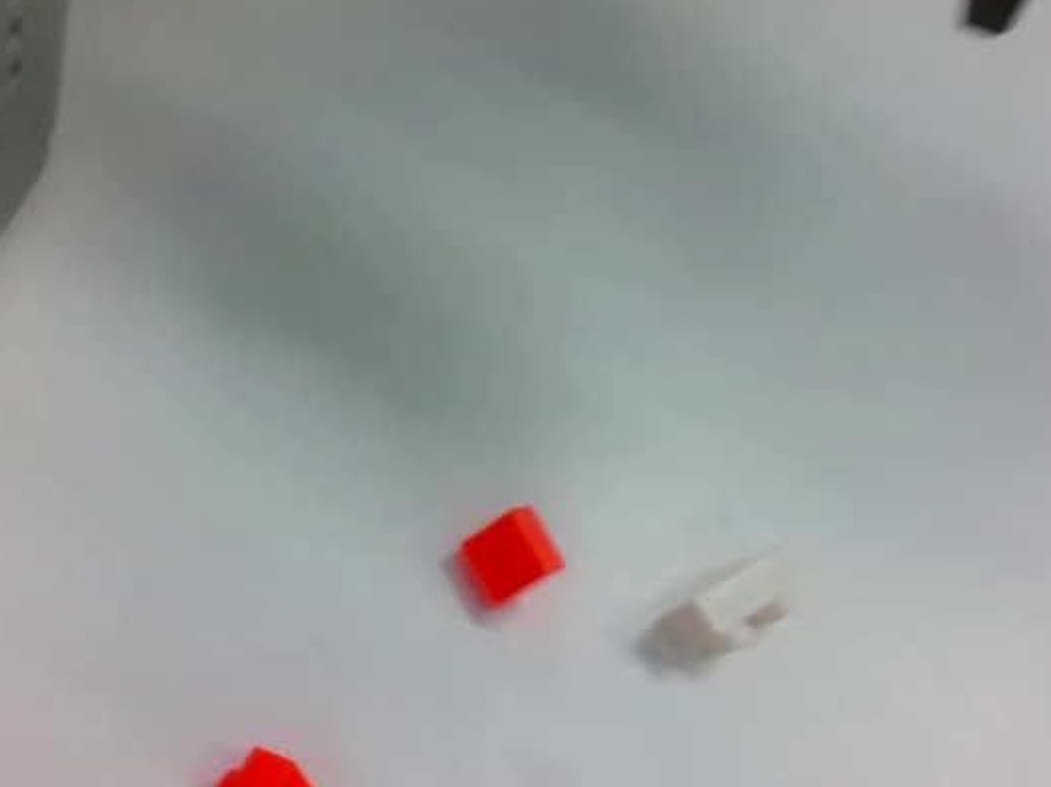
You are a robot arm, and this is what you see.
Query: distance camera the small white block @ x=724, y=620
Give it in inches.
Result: Roughly 10.1in.
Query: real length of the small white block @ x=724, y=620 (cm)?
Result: Roughly 2.9cm at its longest.
